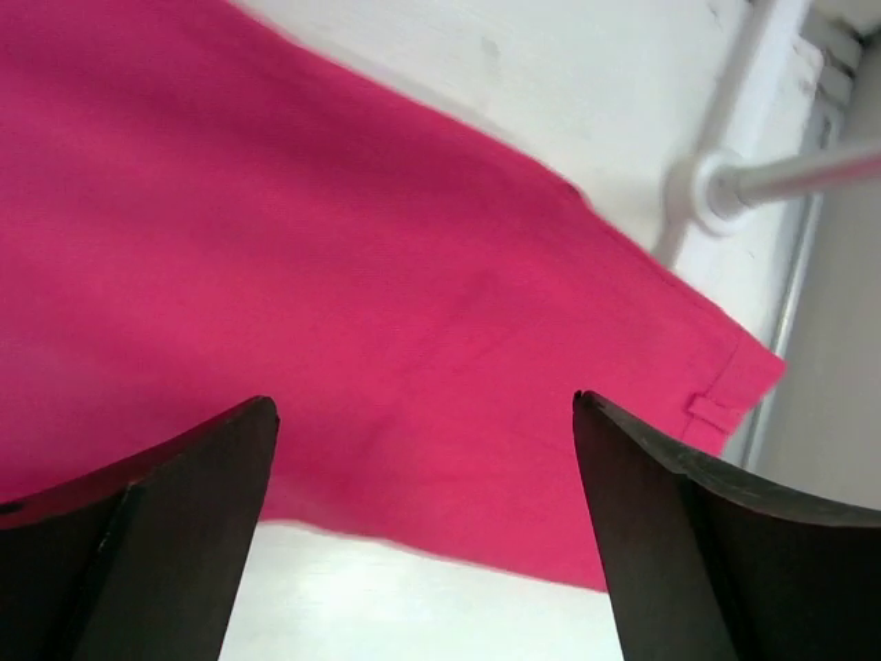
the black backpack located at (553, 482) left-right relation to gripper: Not visible
left or right from the gripper to the cloth located at (346, 263): Left
